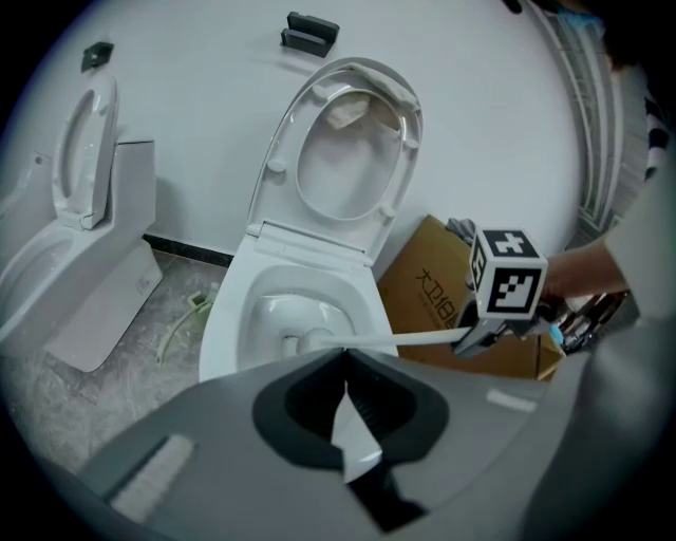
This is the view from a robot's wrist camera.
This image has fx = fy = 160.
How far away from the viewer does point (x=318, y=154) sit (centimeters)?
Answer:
About 35.5 centimeters
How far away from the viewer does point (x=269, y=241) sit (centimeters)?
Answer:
About 36.9 centimeters
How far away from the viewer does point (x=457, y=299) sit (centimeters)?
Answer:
About 51.0 centimeters
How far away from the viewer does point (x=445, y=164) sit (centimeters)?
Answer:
About 59.1 centimeters
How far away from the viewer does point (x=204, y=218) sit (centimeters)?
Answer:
About 57.3 centimeters
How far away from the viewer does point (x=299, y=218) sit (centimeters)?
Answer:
About 38.7 centimeters
